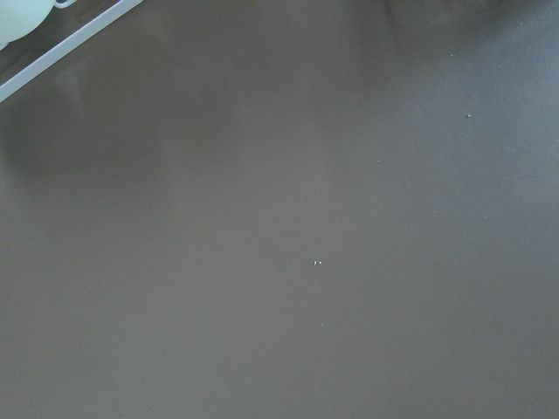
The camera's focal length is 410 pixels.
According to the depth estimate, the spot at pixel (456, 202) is 33 cm from the camera.
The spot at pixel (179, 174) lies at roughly 32 cm from the camera.
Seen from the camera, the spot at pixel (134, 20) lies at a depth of 32 cm.
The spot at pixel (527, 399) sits 33 cm from the camera.
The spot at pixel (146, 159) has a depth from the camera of 32 cm.
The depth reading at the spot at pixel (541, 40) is 34 cm.
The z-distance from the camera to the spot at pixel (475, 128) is 33 cm.
